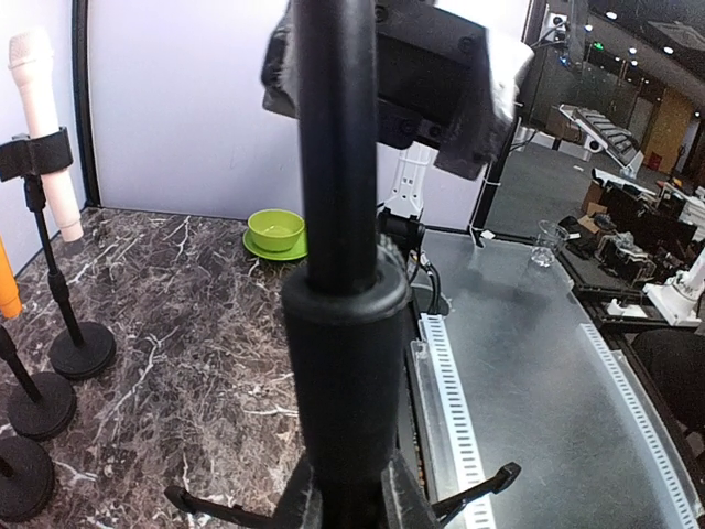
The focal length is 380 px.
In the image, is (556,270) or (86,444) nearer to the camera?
(86,444)

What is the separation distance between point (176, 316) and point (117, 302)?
0.12 meters

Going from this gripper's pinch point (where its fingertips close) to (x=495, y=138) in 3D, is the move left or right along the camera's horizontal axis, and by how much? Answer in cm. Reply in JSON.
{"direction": "right", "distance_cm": 3.7}

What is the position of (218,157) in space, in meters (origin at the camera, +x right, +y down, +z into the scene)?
(-0.293, -0.256, 0.831)

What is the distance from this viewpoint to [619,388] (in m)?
0.55

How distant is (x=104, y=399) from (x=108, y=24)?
801 mm

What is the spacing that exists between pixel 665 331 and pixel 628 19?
5970 millimetres

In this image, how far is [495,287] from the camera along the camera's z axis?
763mm

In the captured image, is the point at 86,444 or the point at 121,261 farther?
the point at 121,261

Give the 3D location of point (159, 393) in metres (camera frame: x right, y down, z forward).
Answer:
(-0.245, 0.170, 0.443)

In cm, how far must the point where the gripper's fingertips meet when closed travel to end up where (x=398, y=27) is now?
16.2

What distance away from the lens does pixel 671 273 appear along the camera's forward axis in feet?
8.12

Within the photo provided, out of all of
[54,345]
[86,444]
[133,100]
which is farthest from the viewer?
[133,100]

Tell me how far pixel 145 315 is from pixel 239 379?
204mm

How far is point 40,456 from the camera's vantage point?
1.005 feet

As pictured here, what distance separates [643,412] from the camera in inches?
19.66

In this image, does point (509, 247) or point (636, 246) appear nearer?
point (509, 247)

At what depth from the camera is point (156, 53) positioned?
688 mm

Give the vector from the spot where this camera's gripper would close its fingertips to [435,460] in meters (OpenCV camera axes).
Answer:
(0.113, 0.189, 0.331)

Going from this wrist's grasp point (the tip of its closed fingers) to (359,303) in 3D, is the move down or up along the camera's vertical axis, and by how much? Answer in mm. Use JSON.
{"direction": "up", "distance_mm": 49}

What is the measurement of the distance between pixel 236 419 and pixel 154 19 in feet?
2.68

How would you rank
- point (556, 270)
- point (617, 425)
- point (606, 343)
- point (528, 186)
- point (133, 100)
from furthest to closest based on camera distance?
point (528, 186) → point (556, 270) → point (133, 100) → point (606, 343) → point (617, 425)

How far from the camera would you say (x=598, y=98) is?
4536 millimetres

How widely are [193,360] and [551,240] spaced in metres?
0.83

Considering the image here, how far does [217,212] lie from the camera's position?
905 millimetres

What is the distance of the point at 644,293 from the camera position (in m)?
0.80

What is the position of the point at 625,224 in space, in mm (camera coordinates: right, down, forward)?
(2668, -398, 2885)
